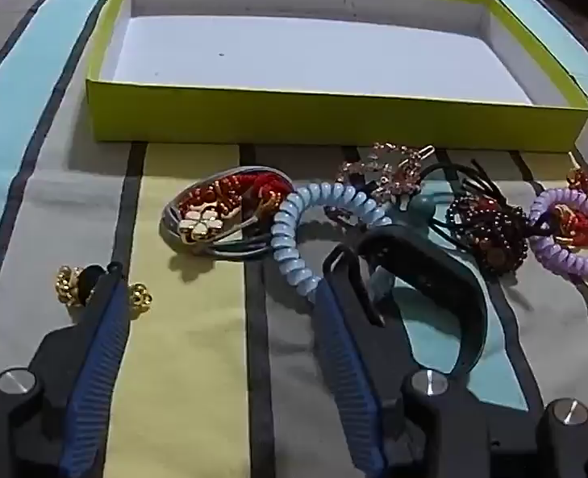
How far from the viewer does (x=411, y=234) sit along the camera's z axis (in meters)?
0.181

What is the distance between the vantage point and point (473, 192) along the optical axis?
0.236 m

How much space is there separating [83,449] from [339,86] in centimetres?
24.4

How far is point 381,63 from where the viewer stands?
11.84 inches

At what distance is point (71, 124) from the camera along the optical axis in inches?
8.90

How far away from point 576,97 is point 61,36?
0.332 m

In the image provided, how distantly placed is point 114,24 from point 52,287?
0.167 meters

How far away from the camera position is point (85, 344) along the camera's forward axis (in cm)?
8.7

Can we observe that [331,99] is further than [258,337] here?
Yes

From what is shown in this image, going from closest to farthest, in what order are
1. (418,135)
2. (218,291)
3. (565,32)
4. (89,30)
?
1. (218,291)
2. (418,135)
3. (89,30)
4. (565,32)

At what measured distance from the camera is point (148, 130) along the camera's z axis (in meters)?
0.219

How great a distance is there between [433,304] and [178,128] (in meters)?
0.137

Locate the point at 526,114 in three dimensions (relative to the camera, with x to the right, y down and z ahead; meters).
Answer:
(0.128, -0.062, 0.243)

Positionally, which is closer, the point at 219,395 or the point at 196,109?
the point at 219,395

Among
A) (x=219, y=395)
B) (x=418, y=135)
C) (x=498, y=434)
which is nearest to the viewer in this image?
(x=498, y=434)

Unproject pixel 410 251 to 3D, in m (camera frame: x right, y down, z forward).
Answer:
(0.043, 0.005, 0.180)

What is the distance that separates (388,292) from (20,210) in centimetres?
15.6

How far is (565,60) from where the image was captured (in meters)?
0.355

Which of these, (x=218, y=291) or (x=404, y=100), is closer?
(x=218, y=291)

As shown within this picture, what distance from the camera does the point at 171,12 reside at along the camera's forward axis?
12.10 inches

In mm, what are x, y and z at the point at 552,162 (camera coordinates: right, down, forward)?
(157, -39, 267)

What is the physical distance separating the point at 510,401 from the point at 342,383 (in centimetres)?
10.6

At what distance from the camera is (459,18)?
0.347 metres
